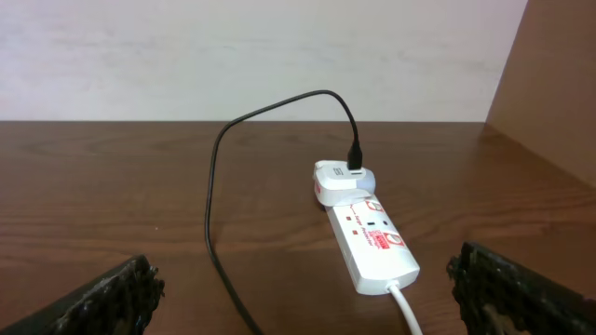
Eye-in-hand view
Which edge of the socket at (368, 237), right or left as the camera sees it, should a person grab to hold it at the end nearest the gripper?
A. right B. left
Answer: B.
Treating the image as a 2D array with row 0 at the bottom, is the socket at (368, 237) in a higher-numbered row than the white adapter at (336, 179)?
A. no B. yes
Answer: A.
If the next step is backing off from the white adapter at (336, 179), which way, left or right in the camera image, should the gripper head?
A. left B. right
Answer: A.
